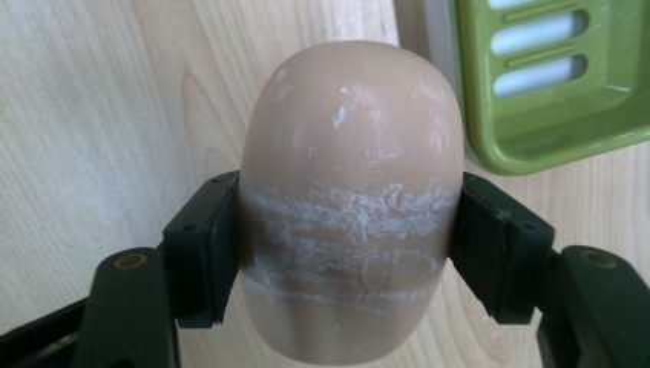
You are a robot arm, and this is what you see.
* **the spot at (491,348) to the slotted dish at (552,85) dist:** 145 mm.
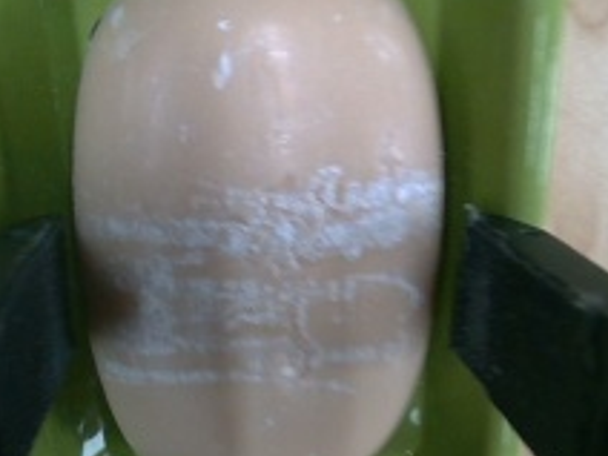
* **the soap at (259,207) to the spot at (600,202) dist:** 97 mm.
